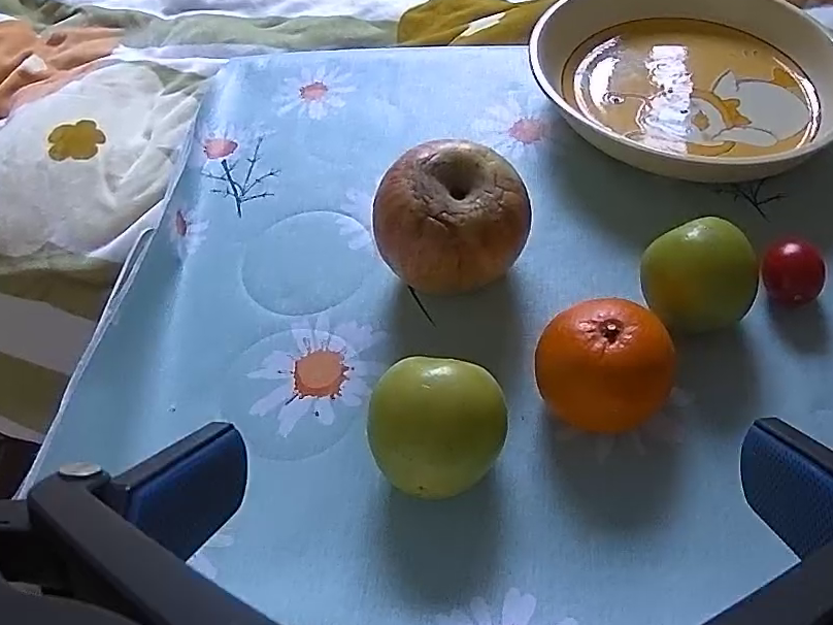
Suppose the orange near <605, 360> is centered in the frame; which way should the camera turn to center the green apple near <433, 412> instead, left or right?
(A) left (B) right
(A) left
Of the orange near <605, 360> or the green apple near <433, 412>, which would a right-moving sweep hit last?
(A) the green apple (B) the orange
(B) the orange
If a horizontal line swept down the image from its top edge, which would it touch first, the orange near <605, 360> or the wrinkled brown apple near <451, 206>?
(A) the orange (B) the wrinkled brown apple
(B) the wrinkled brown apple
